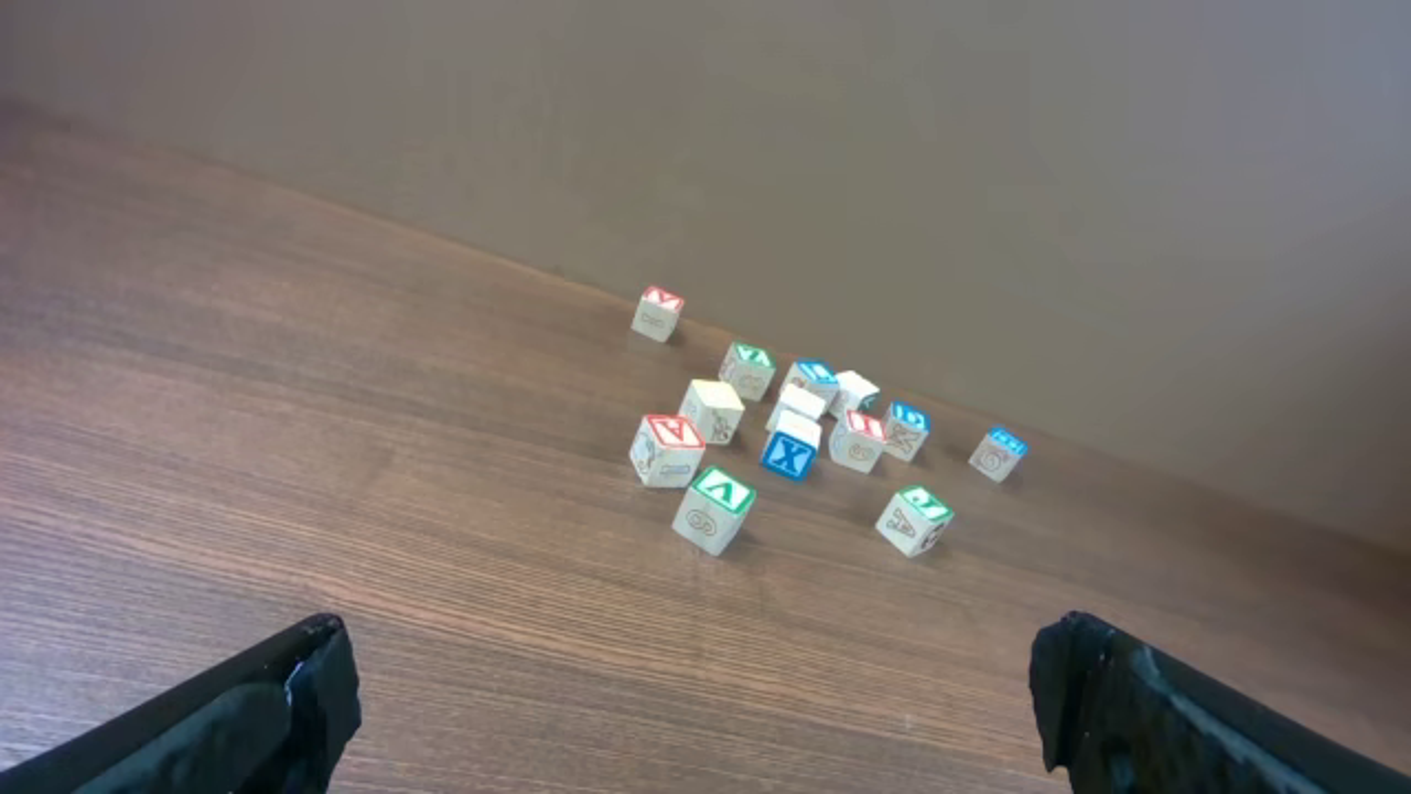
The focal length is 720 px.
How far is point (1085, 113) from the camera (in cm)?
54.5
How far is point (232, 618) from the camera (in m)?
0.256
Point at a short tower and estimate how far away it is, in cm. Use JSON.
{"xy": [796, 431], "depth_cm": 46.5}
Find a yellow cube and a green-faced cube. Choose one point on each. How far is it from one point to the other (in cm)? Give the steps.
Yellow cube: pixel (711, 409), depth ≈ 45.5 cm
Green-faced cube: pixel (715, 506), depth ≈ 37.2 cm
Offset across the image ≈ 4.9 cm
Depth offset = 45.5 − 37.2 = 8.3 cm
Straight-line distance = √(offset across the image² + depth offset²) = √(4.9² + 8.3²) = 9.6 cm
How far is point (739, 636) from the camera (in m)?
0.338
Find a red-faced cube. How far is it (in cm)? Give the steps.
Location: (664, 448)
Edges: (631, 452), (704, 452)
Apparent size = 704 − 631 = 73 px
Physical size ≈ 4.2 cm
Depth = focal length × physical size ÷ apparent size = 720 × 4.2 ÷ 73 = 41.4 cm
